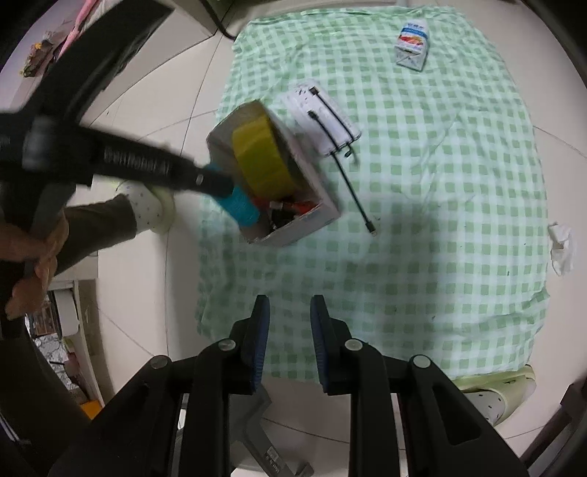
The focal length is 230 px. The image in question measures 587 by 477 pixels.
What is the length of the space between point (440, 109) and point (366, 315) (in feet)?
0.980

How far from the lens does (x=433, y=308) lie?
228mm

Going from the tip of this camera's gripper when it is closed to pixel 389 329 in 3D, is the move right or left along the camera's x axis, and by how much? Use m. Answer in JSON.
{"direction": "right", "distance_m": 0.121}

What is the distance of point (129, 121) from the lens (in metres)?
0.516

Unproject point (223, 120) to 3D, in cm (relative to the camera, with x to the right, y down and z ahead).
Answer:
(-7.8, -14.9, 23.1)

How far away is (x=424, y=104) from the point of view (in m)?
0.226

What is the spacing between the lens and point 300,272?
0.955ft

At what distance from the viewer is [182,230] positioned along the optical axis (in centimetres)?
38.5

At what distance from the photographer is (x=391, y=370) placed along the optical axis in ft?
0.220

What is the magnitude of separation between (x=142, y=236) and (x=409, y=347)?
54.9 cm

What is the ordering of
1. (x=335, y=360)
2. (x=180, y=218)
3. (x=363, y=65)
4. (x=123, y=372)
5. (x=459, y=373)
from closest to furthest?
(x=335, y=360), (x=459, y=373), (x=363, y=65), (x=180, y=218), (x=123, y=372)

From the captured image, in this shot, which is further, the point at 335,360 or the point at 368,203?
the point at 368,203

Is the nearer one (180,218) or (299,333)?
(299,333)

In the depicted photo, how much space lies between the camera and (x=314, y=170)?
0.934 ft

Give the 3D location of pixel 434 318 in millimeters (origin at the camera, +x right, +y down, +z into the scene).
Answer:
(178, 89, 226)

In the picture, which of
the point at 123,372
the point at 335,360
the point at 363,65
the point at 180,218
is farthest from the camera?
the point at 123,372

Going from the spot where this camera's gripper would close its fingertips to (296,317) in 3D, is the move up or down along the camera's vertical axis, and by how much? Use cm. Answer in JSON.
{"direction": "down", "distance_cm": 5.8}

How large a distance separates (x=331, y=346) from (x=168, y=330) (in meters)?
0.445

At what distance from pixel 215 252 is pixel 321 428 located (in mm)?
342

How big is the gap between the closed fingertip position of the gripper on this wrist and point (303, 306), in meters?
0.165

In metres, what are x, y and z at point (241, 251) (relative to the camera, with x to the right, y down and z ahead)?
(-0.070, 0.008, 0.326)

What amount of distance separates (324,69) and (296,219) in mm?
276

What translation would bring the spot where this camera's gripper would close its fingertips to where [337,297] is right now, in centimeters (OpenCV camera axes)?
(5.9, 2.8, 14.3)

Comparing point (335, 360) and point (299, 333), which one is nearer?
point (335, 360)

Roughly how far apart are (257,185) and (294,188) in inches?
1.60

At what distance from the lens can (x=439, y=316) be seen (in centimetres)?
22.4

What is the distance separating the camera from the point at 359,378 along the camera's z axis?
60 mm
